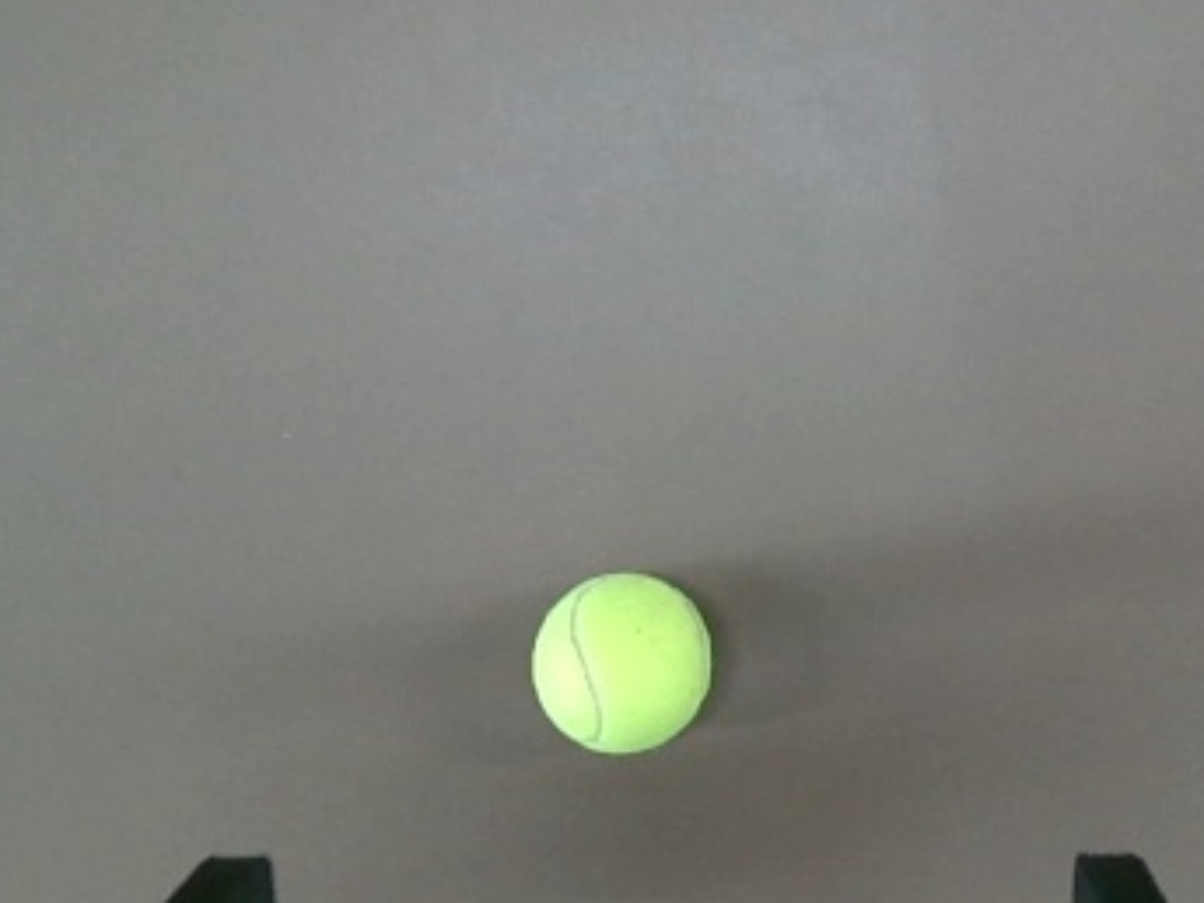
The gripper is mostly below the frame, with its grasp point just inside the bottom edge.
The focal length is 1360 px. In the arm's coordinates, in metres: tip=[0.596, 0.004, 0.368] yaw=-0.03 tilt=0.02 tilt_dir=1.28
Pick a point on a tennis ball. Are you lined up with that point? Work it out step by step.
Tennis ball: pixel (624, 652)
Spot straight below the gripper: (734, 462)
Offset right in the image: about -0.039 m
Offset up in the image: about -0.060 m
Image right, in the arm's axes = (cos(yaw), sin(yaw)) = (cos(-0.03), sin(-0.03)) = (1.000, -0.030)
Image up, in the arm's axes = (-sin(yaw), cos(yaw)) = (0.030, 1.000)
Move = offset right * image right + offset up * image up = -0.039 * (1.000, -0.030) + (-0.060) * (0.030, 1.000) = (-0.041, -0.059) m
Target = tip + move = (0.596, 0.004) + (-0.041, -0.059) = (0.555, -0.055) m
Length of the move = sqrt((-0.041)^2 + (-0.059)^2) = 0.072 m
Lined up (within 0.02 m)? 0.072 >= 0.02, so no
